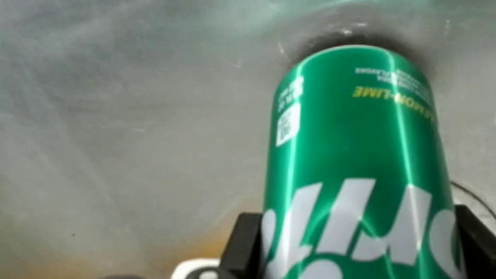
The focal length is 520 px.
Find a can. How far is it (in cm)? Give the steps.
Location: (356, 141)
Edge pixels: (263, 212), (451, 190)
Size in pixels = √((451 − 263)² + (212 − 190)²) = 189 px
True size ≈ 4.9 cm
Distance from the camera = focal length × true size / size in pixels = 520 × 4.9 / 189 = 13.5 cm
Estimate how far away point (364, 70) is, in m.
0.15
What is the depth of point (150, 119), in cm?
21.3
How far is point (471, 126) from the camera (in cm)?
18.2
